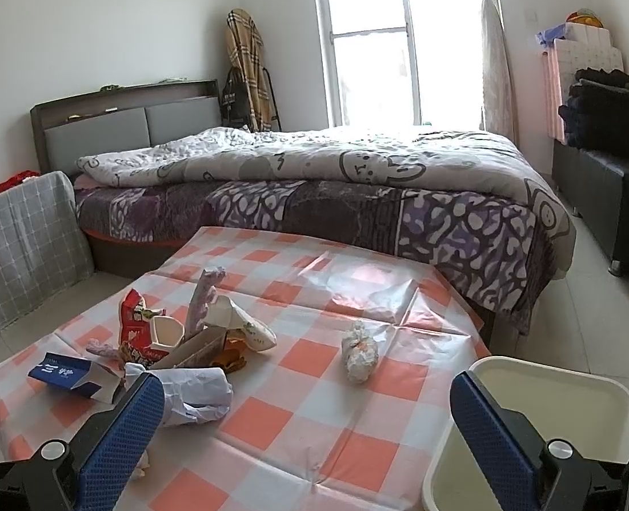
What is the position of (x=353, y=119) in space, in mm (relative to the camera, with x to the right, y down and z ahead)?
(324, -1140, 2786)

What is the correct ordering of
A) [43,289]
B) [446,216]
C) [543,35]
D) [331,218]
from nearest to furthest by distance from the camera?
[446,216]
[331,218]
[43,289]
[543,35]

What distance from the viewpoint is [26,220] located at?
43.39 inches

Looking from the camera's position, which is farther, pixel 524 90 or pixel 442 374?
pixel 524 90

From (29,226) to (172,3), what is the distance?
79.74 inches

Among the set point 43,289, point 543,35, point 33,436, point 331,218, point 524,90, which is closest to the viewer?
point 33,436

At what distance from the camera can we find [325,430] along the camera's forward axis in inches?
11.99

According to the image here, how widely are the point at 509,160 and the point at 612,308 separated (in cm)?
58.7

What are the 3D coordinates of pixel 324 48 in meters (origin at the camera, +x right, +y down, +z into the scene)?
(0.084, -1.708, 2.548)

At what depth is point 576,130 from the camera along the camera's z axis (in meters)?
1.297

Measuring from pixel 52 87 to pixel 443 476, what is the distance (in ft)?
7.619

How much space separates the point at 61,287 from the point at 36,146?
85.7 cm

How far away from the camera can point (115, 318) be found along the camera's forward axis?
1.725 feet

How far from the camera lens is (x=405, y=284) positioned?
0.548m

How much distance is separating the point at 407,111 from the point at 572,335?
7.429 feet

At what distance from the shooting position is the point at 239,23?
2.427 meters

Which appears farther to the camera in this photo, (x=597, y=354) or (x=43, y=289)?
(x=43, y=289)

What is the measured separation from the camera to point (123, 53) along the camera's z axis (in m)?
1.794

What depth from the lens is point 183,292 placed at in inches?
23.15

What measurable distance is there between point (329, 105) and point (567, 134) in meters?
1.857

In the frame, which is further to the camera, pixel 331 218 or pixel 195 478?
pixel 331 218

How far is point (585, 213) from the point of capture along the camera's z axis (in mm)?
1293

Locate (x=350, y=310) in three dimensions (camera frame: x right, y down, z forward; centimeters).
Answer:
(5.1, 7.6, 49.0)
